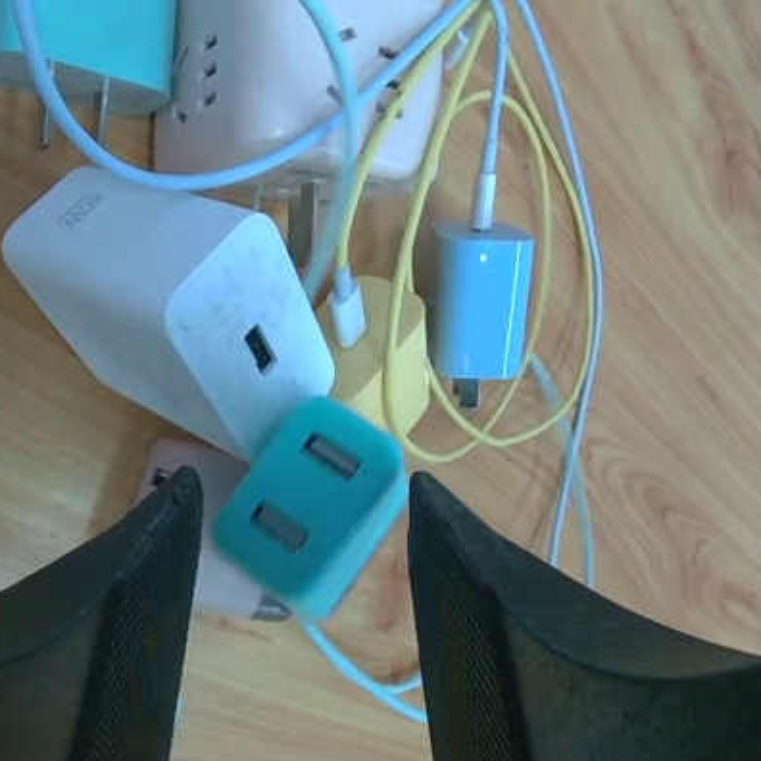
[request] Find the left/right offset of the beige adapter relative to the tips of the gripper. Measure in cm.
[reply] 1.4 cm right
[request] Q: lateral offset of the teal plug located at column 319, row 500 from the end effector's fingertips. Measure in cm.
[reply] 0.3 cm right
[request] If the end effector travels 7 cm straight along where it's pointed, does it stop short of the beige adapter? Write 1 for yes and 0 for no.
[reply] 0
